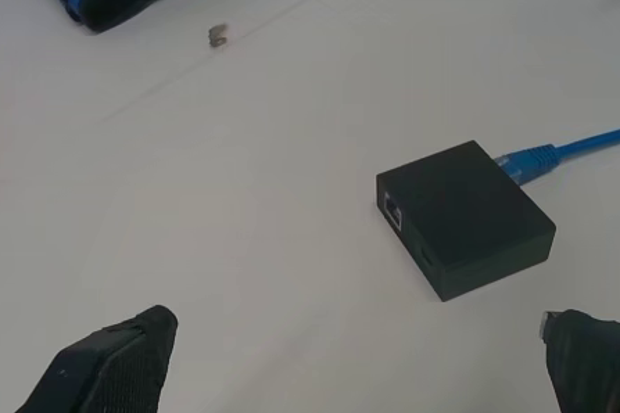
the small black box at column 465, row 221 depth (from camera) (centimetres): 19
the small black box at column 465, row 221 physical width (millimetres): 46
